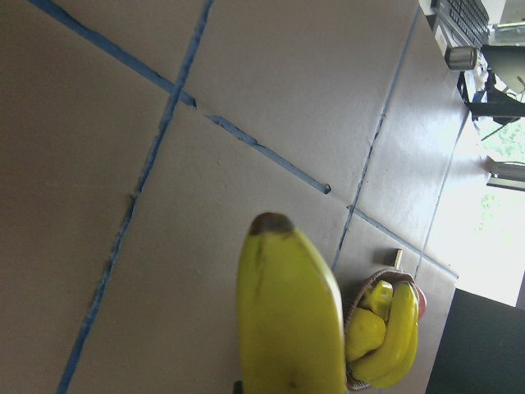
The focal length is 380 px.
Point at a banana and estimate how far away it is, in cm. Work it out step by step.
Location: (271, 277)
Edges: (237, 307), (341, 301)
Apparent size = sqrt((341 - 237)^2 + (307 - 301)^2) = 104 px
Physical size ≈ 6.1 cm
Depth = focal length * physical size / apparent size = 380 * 6.1 / 104 = 22.3 cm
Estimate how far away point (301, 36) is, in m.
0.49
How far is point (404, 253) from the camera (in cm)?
87.3
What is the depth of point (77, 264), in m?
0.33
